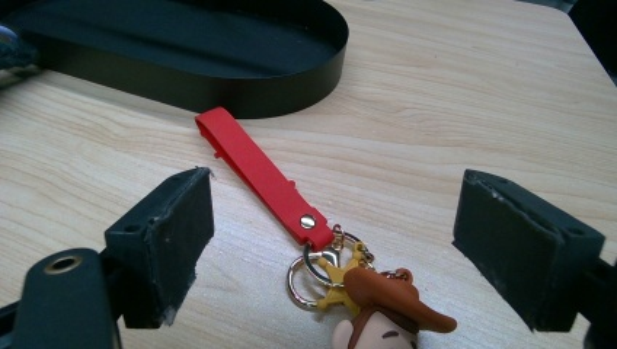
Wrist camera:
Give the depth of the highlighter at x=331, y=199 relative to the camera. I can't see the highlighter here.
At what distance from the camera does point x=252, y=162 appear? ~7in
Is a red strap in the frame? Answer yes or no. yes
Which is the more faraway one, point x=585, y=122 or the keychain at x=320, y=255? point x=585, y=122
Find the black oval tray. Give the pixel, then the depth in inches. x=291, y=90, 8in
